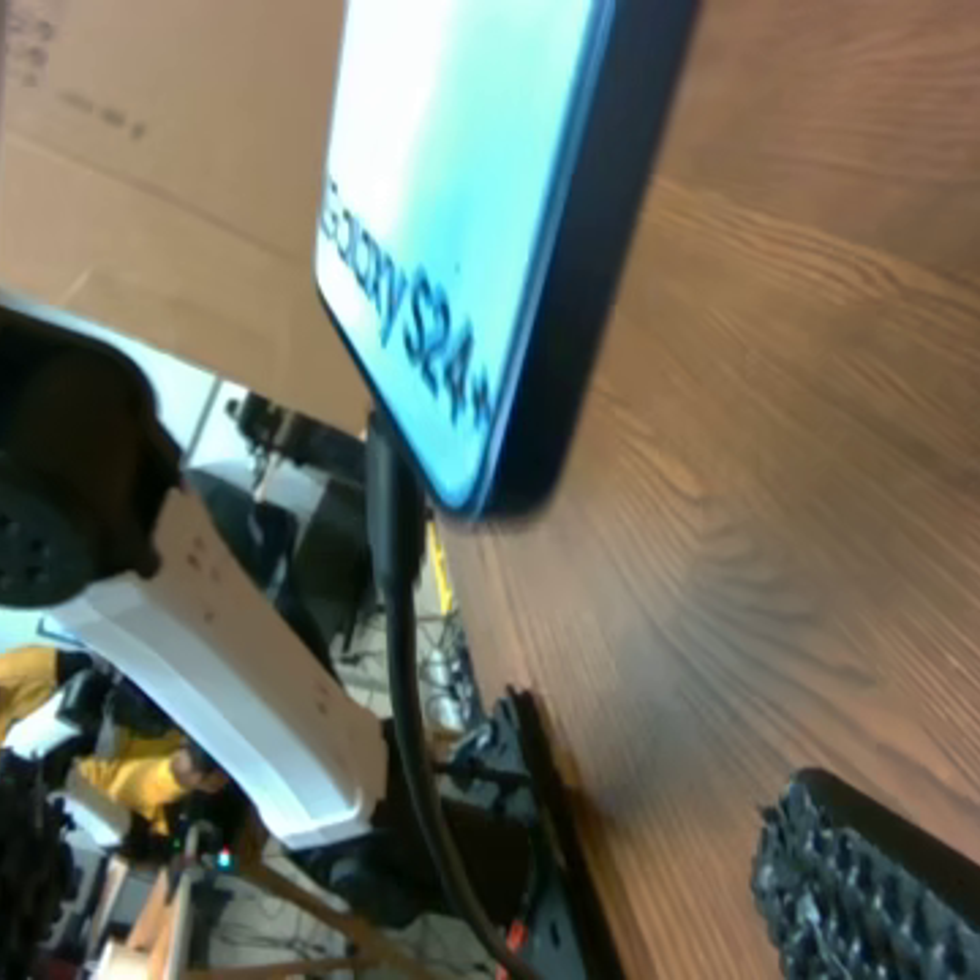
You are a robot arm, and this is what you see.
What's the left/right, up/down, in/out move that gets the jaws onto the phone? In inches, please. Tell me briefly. 0.2 inches right, 2.8 inches up and 0.2 inches forward.
